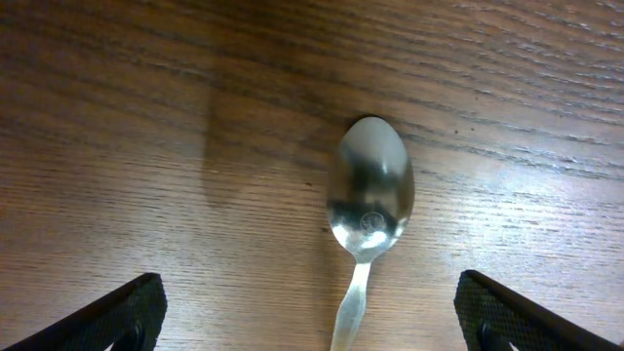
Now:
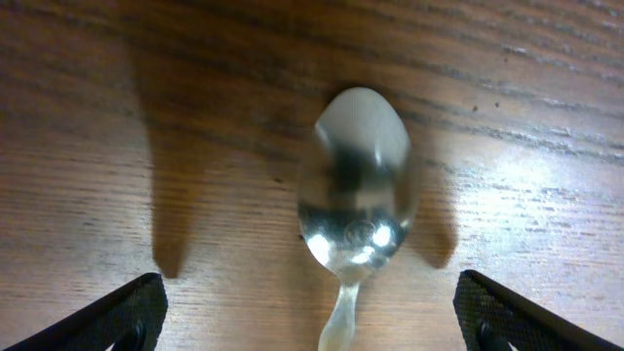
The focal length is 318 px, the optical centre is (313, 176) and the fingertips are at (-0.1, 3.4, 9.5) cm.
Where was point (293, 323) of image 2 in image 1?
[314, 305]
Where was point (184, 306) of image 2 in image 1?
[225, 288]
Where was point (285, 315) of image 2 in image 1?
[307, 298]
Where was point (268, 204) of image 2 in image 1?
[300, 202]
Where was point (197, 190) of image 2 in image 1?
[245, 190]
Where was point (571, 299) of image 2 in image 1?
[546, 288]
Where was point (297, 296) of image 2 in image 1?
[319, 281]
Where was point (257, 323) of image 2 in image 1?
[284, 304]
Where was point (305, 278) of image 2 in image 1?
[326, 264]
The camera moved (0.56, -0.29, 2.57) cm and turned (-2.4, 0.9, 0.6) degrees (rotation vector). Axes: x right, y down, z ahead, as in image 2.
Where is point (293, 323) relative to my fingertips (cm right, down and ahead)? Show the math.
Match in image 1: (314, 305)
Lens distortion: small
Corrected for the turn = (314, 305) rotated by (2.4, -0.9, -0.6) degrees = (310, 290)
Shift in y = 290 − 323 = -33 px
Pixels from centre = 290 − 176 = 114 px
Depth = (focal length × move down − pixels from centre × move ahead) ÷ shift = (318 × (-0.29) − 114 × 2.57) ÷ (-33) = (-92.22 − 292.98) ÷ (-33) = -385.2 ÷ (-33) = 11.7 cm
Right of the camera = (x − centre x) × depth ÷ focal length = (293 − 313) × 11.7 ÷ 318 = -0.7 cm
Down from the camera = (y − centre y) × depth ÷ focal length = (323 − 176) × 11.7 ÷ 318 = 5.4 cm
Offset = (right, down, depth) − fingertips = (-0.7, 5.4, 11.7) − (-0.1, 3.4, 9.5) = (-0.6, 2.0, 2.2) cm
Between the fingers? no
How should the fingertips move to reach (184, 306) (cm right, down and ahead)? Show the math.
Match in image 1: (225, 288)
Lens distortion: small
Corrected for the turn = (225, 288) rotated by (2.4, -0.9, -0.6) degrees = (222, 275)
Shift in x = 222 − 184 = 38 px
Pixels from centre = 222 − 313 = -91 px
Depth = (focal length × move right − pixels from centre × move ahead) ÷ shift = (318 × 0.56 − (-91) × 2.57) ÷ 38 = (178.08 − (-233.87)) ÷ 38 = 411.95 ÷ 38 = 10.8 cm
Right of the camera = (x − centre x) × depth ÷ focal length = (184 − 313) × 10.8 ÷ 318 = -4.4 cm
Down from the camera = (y − centre y) × depth ÷ focal length = (306 − 176) × 10.8 ÷ 318 = 4.4 cm
Offset = (right, down, depth) − fingertips = (-4.4, 4.4, 10.8) − (-0.1, 3.4, 9.5) = (-4.3, 1.0, 1.3) cm
Between the fingers? maybe
